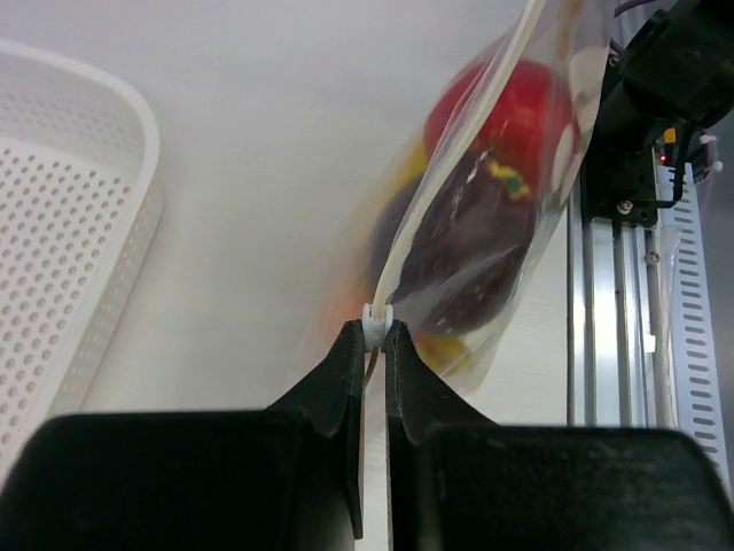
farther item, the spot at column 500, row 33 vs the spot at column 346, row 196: The spot at column 500, row 33
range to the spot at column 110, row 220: 36.3 cm
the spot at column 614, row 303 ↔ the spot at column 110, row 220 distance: 43.7 cm
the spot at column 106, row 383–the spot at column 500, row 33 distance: 49.8 cm
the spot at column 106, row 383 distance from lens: 32.7 cm
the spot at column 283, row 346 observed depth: 35.0 cm
